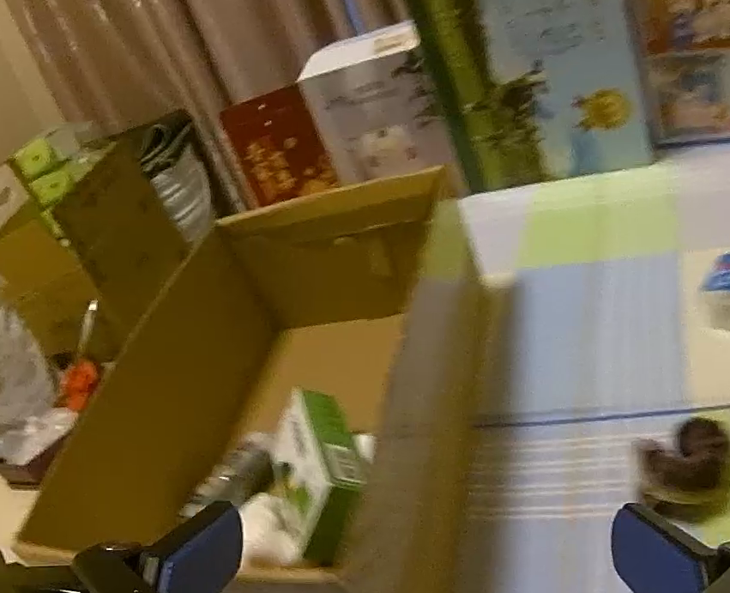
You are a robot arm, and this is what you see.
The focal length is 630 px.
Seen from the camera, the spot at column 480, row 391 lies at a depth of 46.0 cm.
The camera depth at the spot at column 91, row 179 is 128.9 cm.
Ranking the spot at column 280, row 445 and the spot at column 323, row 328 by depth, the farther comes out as the spot at column 323, row 328.
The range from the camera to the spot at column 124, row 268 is 133.9 cm.
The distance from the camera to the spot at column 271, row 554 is 35.2 cm.
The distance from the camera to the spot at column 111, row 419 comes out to 40.1 cm.
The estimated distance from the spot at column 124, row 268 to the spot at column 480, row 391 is 107.8 cm.
